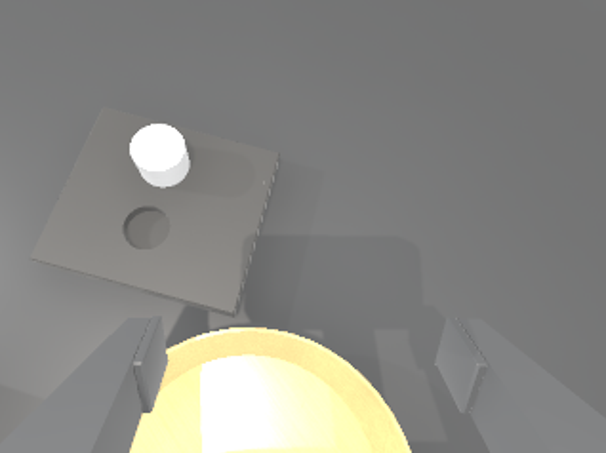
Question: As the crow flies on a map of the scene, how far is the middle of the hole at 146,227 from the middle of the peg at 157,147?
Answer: ~27 mm.

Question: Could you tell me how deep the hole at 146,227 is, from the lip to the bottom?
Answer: ~5 mm.

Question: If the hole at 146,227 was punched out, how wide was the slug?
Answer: ~18 mm.

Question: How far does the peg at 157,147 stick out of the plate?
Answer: ~14 mm.

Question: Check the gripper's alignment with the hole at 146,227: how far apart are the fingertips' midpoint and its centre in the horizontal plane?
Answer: ~68 mm.

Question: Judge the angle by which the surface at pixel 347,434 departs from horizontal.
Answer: ~0°.

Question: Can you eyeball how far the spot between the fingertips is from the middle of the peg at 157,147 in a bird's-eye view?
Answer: ~85 mm.

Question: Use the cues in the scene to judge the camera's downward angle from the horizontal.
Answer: ~69°.

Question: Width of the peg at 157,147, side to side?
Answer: ~20 mm.

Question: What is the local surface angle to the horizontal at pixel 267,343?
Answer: ~63°.

